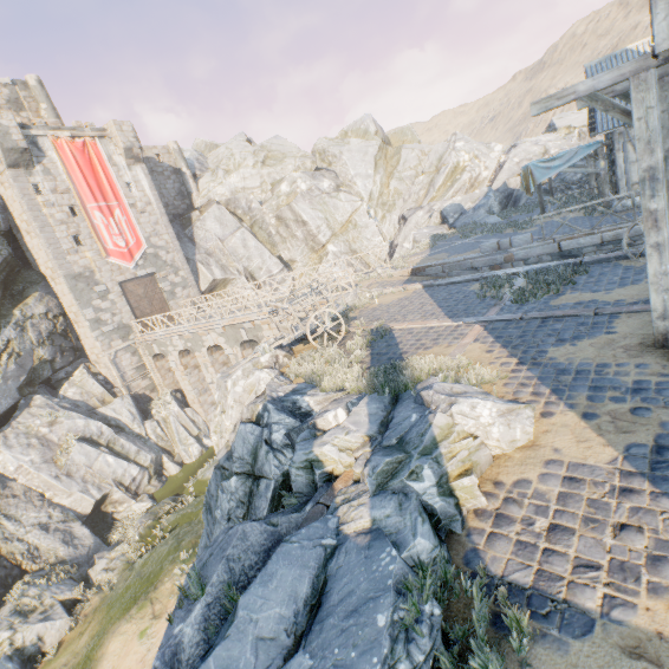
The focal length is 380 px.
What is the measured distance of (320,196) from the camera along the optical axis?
118 ft

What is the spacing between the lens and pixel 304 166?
38.8 metres

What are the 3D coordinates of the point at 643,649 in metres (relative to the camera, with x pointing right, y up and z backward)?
(2.16, -2.19, -2.62)

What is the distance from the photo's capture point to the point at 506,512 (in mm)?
4007

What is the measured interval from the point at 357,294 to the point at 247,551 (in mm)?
12712

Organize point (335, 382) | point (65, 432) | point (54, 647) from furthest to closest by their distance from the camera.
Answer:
point (65, 432)
point (54, 647)
point (335, 382)

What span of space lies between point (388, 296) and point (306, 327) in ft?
17.7

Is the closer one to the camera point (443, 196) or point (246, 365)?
point (246, 365)

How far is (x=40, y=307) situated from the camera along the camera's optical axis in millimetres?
23873

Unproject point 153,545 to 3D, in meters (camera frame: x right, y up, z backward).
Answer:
(-8.34, -9.71, -17.82)

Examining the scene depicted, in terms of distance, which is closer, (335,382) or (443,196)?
(335,382)

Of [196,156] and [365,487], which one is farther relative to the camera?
[196,156]

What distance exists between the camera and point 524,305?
30.9 feet

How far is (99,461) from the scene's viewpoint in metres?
21.8

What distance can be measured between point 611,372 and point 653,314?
1.11 metres

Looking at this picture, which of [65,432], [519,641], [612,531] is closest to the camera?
[519,641]

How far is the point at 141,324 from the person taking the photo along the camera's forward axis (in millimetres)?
25990

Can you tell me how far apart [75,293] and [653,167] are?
28360 mm

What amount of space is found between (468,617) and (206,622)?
2.49 meters

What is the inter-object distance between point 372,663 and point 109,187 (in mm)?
31369

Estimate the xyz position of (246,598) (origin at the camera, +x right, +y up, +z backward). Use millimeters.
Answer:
(-846, -2549, -3723)

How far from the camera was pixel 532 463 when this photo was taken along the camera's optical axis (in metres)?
4.51

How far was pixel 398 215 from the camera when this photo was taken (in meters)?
35.2
